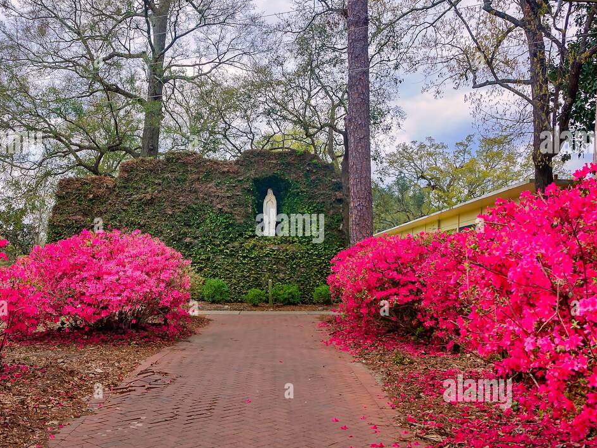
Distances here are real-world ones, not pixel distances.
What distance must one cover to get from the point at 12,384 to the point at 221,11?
1955 cm

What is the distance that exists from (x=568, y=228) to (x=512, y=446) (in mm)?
1911

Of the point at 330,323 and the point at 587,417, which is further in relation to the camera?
the point at 330,323

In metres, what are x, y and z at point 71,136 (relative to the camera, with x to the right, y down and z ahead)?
(-9.18, -3.51, 20.52)

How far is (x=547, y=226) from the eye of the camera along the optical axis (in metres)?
3.48

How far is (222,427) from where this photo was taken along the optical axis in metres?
4.77

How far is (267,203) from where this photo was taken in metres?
20.7

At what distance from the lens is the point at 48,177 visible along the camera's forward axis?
67.5 ft

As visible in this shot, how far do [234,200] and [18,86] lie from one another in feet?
29.1

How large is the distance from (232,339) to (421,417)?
5.96 metres

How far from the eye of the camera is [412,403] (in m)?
5.64

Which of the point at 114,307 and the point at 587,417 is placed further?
the point at 114,307

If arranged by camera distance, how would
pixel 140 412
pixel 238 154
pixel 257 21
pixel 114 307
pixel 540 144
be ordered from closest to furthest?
pixel 140 412 < pixel 114 307 < pixel 540 144 < pixel 257 21 < pixel 238 154

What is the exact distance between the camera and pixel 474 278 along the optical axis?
13.9 ft

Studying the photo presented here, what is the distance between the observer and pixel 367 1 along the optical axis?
15.4 metres

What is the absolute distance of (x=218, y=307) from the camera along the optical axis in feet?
58.0

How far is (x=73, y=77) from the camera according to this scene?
64.6ft

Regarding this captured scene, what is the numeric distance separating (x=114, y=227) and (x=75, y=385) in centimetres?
1477

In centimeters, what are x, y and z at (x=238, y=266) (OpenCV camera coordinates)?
(-230, 163, 1926)

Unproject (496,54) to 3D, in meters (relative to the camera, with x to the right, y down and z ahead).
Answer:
(5.06, -4.31, 13.32)

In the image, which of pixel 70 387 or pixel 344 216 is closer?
pixel 70 387

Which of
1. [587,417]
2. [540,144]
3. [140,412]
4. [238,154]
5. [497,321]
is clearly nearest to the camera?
[587,417]

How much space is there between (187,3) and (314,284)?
43.9 ft
